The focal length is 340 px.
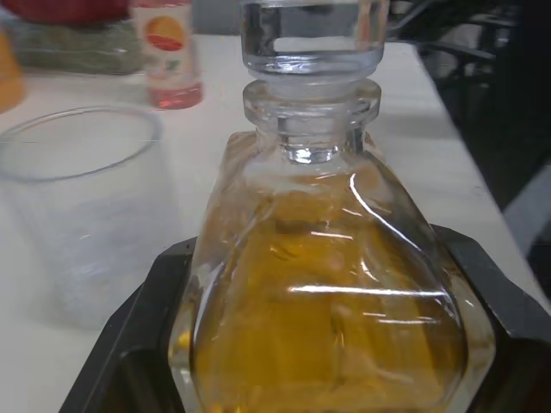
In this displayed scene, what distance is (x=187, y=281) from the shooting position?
6.6 cm

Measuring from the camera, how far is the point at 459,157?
32.0 centimetres

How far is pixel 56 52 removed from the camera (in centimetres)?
49.8

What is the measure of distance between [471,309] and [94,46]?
565 millimetres

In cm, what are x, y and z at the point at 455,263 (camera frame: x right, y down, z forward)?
(3.6, 1.2, 6.7)

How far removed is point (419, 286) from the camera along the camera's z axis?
0.065m

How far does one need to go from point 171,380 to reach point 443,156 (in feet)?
1.067

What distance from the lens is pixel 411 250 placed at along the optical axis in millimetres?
70

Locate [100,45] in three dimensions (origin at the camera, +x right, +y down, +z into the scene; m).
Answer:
(-0.247, -0.226, 0.475)

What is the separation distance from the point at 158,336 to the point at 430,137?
0.357m

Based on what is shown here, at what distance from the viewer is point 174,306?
0.062 meters

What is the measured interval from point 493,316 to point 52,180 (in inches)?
5.61

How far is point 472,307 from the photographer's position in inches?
2.38

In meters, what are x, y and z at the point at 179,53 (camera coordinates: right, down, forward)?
(-0.104, -0.165, 0.367)

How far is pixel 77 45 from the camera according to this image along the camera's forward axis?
48.2cm

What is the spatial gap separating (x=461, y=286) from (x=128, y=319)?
61mm

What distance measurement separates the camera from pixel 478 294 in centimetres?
6.1
